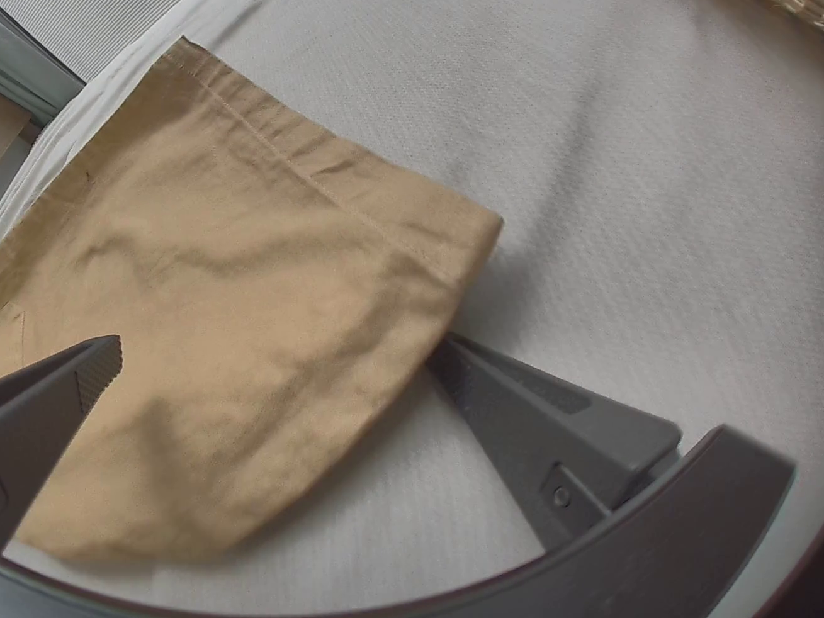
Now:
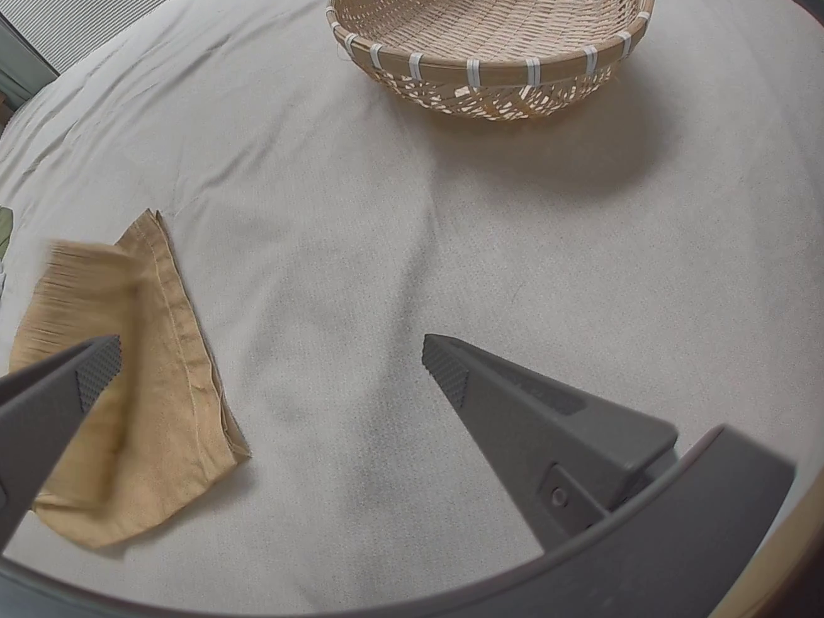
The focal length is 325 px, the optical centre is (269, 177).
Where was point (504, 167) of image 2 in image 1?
out of view
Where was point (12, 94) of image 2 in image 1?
[38, 111]
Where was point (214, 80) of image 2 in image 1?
[273, 33]
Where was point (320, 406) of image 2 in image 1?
out of view
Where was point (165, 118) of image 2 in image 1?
hidden
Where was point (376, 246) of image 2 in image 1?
out of view
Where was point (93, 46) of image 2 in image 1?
[122, 50]
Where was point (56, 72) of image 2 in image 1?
[85, 81]
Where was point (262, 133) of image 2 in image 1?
[428, 103]
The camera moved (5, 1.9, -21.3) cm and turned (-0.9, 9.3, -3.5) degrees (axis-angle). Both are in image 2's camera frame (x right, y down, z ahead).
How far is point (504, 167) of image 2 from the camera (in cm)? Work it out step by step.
In image 1: out of view, so can't triangulate
Depth ≈ 19.2 cm
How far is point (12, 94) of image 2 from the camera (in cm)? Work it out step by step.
In image 1: (38, 111)
Lens distortion: too large to triangulate
Depth ≈ 118.3 cm
